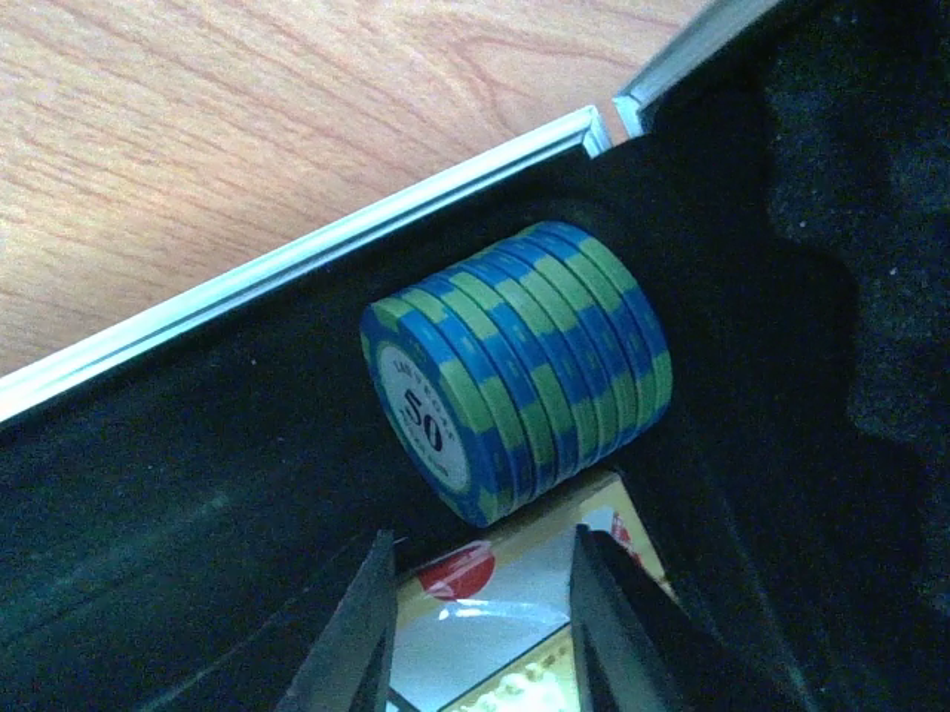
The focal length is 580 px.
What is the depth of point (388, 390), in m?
0.103
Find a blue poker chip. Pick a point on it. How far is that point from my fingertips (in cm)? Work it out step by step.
Where the fingertips would meet: at (482, 561), depth ≈ 9.5 cm
Blue poker chip: at (437, 411), depth ≈ 8.7 cm
Forward = object depth − fingertip depth = 8.7 − 9.5 = -0.8 cm
Right of the fingertips ≈ -0.7 cm
Down from the fingertips ≈ -2.5 cm
Straight-line distance = √(forward² + right² + down²) = √((-0.8)² + (-0.7)² + (-2.5)²) = 2.7 cm
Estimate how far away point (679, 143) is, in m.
0.084
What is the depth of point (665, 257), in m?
0.087
